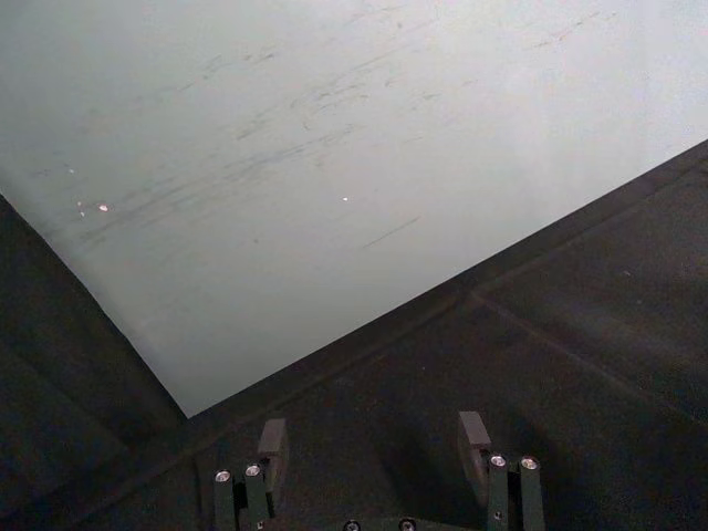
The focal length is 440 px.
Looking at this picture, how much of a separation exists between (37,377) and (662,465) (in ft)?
2.165

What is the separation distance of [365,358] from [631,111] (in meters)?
0.821

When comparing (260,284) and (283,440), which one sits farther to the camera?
(260,284)

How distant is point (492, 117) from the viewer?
767 mm

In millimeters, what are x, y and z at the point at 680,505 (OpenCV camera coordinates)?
(174, 132, 232)

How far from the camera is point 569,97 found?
80.9 centimetres

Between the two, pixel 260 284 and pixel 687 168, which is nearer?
pixel 687 168

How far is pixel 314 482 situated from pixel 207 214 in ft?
1.520

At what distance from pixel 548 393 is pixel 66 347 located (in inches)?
23.28

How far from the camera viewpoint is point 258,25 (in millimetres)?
602

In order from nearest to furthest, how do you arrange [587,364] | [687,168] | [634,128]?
[587,364]
[687,168]
[634,128]

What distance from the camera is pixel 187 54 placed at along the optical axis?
23.00 inches

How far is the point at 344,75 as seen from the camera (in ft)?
2.167

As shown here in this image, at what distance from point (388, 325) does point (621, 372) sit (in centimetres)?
19.8

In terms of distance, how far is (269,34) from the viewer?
610 millimetres

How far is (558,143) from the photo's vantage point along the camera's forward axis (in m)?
0.833

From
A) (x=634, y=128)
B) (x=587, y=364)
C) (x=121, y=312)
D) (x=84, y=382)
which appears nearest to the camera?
(x=587, y=364)

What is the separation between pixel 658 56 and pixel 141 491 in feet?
3.581

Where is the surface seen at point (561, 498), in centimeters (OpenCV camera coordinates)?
(11.7, 13.7, 24.6)

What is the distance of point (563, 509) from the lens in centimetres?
24.1

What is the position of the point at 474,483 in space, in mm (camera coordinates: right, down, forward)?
(45, 85, 164)

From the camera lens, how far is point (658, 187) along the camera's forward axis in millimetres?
474

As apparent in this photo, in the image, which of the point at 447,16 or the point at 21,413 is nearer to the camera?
the point at 21,413
